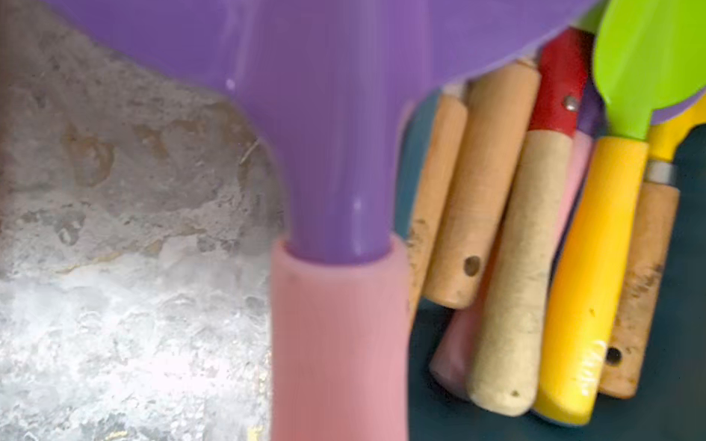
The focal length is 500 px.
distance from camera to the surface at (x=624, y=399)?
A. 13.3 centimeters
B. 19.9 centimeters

B. 19.9 centimeters

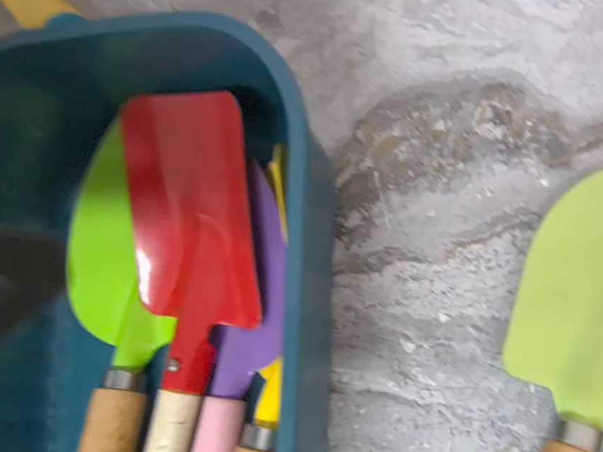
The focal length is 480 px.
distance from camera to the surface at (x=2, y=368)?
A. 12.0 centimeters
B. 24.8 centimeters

B. 24.8 centimeters

